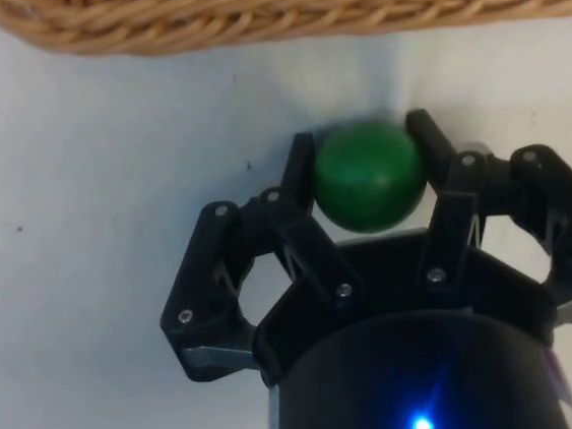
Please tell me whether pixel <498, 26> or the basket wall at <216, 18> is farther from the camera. pixel <498, 26>
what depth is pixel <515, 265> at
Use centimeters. 31.6 centimeters
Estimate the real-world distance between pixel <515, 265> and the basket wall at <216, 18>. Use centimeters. 22.1 centimeters
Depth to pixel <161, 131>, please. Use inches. 10.2 inches
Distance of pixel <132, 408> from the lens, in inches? 15.7 inches
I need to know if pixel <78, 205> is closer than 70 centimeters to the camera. yep
